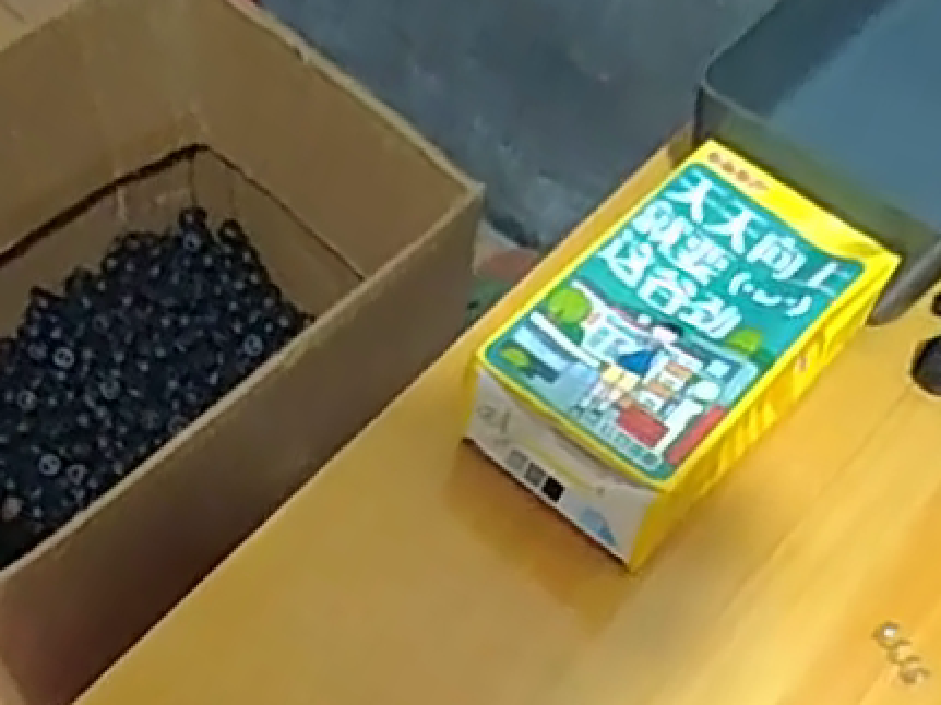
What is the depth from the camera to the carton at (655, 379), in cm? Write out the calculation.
Edges: (807, 198), (527, 491)
Actual size parallel to the image plane: about 11.2 cm
Size in pixels = sqrt((807 - 527)^2 + (491 - 198)^2) = 405 px
Focal length: about 1300 px
Distance from the camera = focal length * actual size / size in pixels = 1300 * 11.2 / 405 = 36.0 cm
